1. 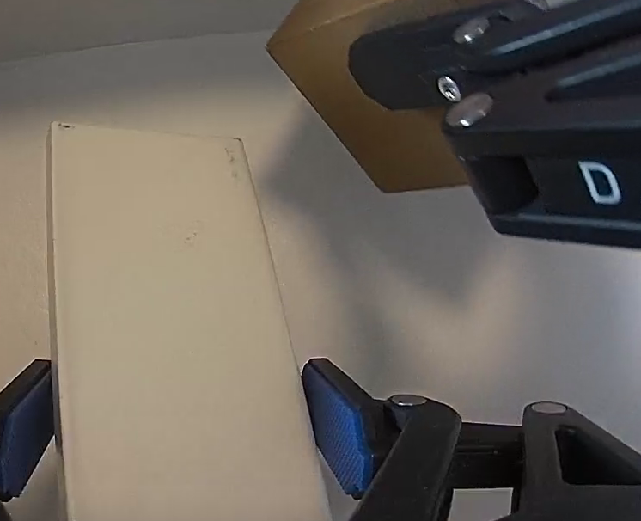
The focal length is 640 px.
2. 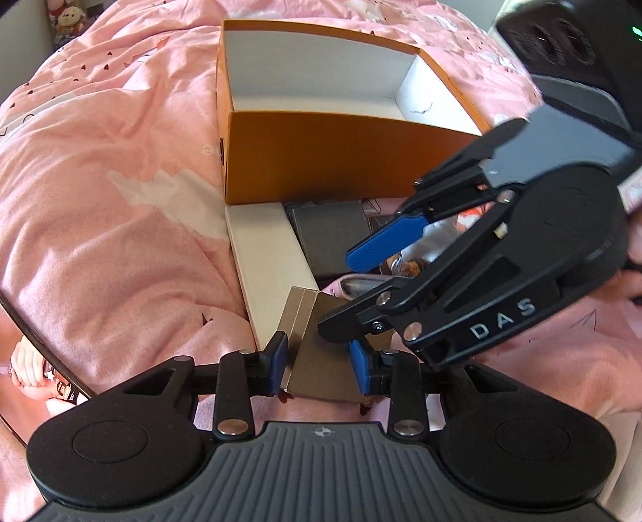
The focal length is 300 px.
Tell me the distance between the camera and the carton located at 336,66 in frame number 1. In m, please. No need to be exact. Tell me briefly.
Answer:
Close to 0.16 metres.
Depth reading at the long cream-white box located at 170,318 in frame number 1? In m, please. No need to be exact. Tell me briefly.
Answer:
Maybe 0.13 metres.
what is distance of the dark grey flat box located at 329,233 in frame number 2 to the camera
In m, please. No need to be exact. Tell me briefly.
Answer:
Around 0.28 metres.
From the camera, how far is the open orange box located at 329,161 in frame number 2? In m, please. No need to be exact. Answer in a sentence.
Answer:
It's 0.26 metres away.
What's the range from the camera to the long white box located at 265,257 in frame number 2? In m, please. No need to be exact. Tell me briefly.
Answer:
Roughly 0.26 metres.
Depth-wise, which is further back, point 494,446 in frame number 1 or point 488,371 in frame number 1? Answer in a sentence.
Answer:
Point 488,371 in frame number 1 sits farther back.
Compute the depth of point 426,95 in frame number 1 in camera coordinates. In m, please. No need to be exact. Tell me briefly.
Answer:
About 0.13 metres from the camera.
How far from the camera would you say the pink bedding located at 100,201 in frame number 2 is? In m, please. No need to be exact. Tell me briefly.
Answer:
Roughly 0.17 metres from the viewpoint.
